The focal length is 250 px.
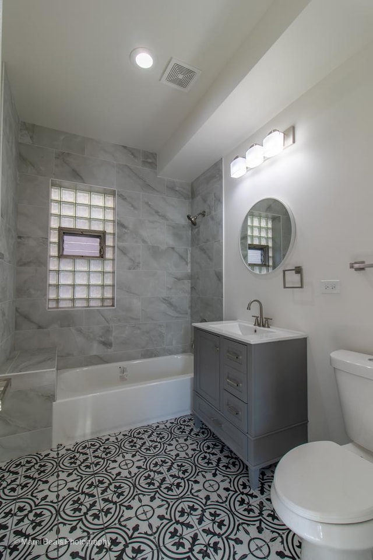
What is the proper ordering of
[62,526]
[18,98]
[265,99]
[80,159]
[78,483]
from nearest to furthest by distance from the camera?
[62,526]
[78,483]
[265,99]
[18,98]
[80,159]

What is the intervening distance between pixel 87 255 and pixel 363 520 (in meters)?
2.80

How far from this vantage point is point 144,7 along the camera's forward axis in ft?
4.74

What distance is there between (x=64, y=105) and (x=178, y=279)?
80.0 inches

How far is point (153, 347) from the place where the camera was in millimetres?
2973

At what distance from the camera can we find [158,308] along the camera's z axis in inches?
118

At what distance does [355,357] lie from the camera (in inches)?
49.7

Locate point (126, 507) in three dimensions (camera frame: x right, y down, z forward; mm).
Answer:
(-320, 1205, 1347)

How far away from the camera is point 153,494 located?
4.68ft

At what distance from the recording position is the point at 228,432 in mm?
1672

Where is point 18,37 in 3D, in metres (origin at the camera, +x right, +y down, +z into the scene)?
(-1.08, -1.55, 1.62)

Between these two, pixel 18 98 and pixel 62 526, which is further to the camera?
pixel 18 98

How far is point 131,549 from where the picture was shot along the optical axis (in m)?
1.13

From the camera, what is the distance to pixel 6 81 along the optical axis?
1.93 metres

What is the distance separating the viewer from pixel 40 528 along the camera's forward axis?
1.23m

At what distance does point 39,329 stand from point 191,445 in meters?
1.74

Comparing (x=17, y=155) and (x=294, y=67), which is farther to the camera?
(x=17, y=155)

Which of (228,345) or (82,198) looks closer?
(228,345)

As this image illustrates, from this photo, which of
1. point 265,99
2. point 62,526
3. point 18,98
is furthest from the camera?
point 18,98

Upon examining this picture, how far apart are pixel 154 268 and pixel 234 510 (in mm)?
2238

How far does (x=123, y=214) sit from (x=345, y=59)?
2210 millimetres

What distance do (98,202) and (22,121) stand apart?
3.22 feet

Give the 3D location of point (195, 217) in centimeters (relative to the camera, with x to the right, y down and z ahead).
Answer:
(11, -74, 304)
